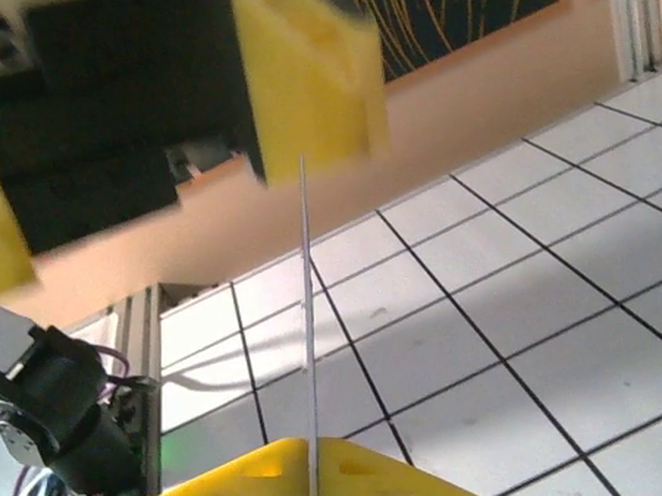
Prompt: Tell me how far into the scene the surface at x=557, y=57 sits, measured from the camera. Round it.
Response: 79 cm

Prompt: distance from the surface at x=107, y=398 to the surface at x=122, y=455? Round it.
Response: 12 cm

Prompt: What distance separates the surface at x=467, y=8 from the surface at x=557, y=57? Round it.
Response: 15 cm

